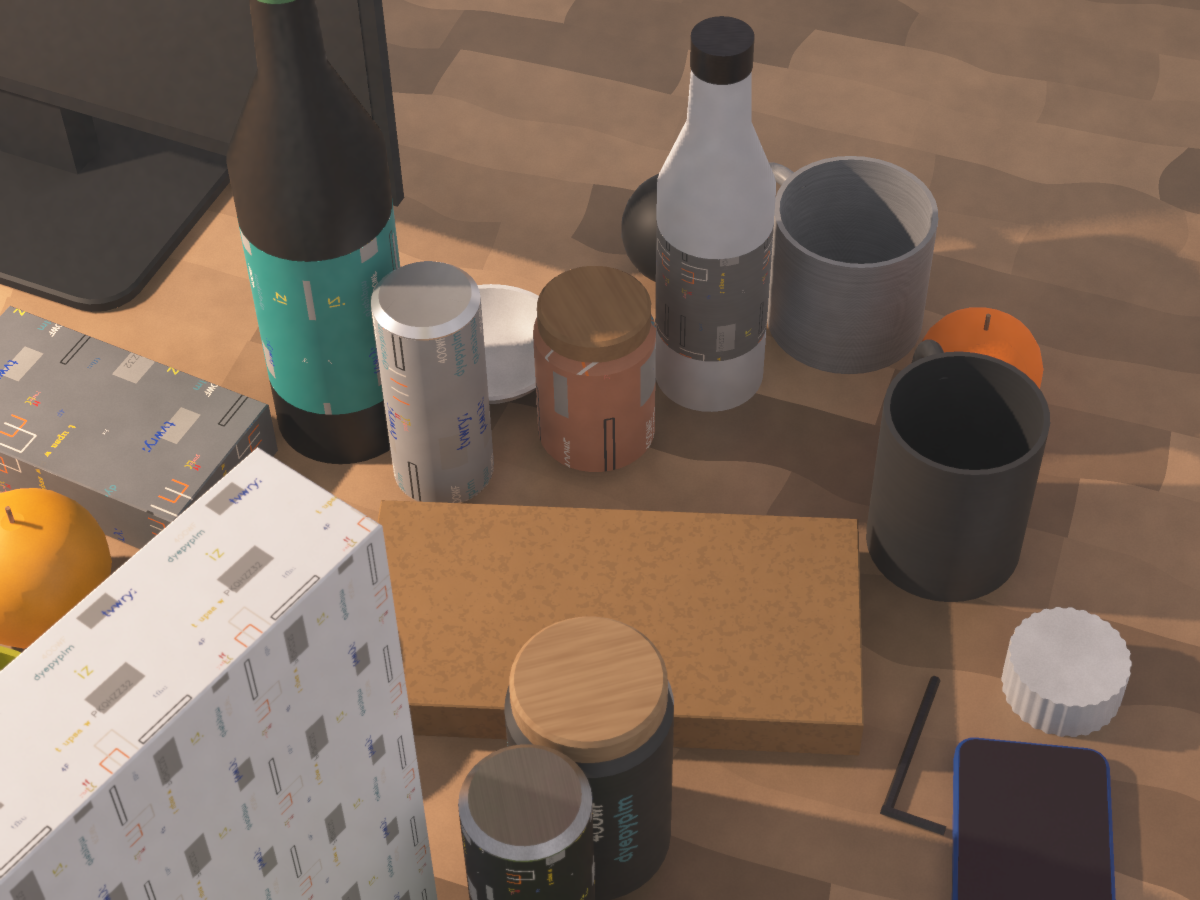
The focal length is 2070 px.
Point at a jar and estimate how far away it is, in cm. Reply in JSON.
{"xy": [607, 732], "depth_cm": 83.8}
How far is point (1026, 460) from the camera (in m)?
0.969
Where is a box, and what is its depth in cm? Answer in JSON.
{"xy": [116, 427], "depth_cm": 107.2}
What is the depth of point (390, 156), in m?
1.101
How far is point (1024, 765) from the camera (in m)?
0.967
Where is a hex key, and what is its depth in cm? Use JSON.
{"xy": [906, 762], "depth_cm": 97.4}
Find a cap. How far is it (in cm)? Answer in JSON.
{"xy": [1066, 671], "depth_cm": 98.0}
